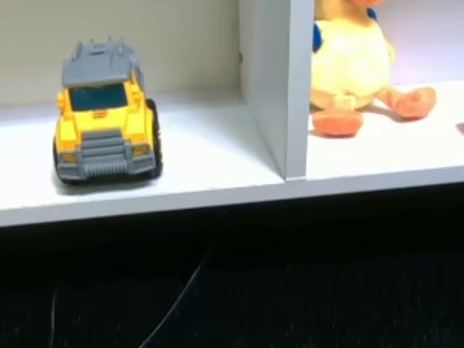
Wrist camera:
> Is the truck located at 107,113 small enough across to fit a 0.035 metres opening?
No
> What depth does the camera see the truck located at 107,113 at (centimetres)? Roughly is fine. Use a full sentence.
The depth of the truck located at 107,113 is 28 centimetres.
